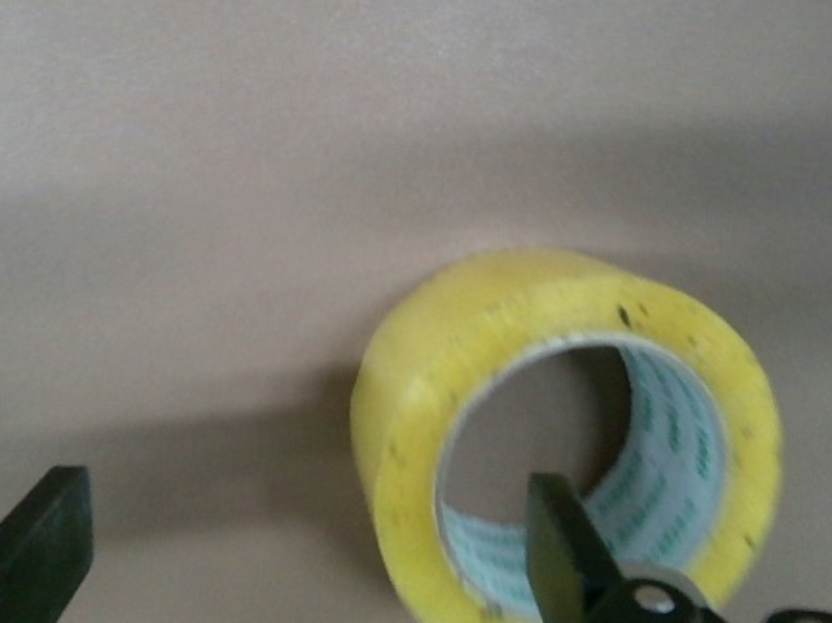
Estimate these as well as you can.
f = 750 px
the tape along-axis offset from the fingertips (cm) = 3.7
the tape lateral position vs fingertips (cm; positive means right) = 10.0
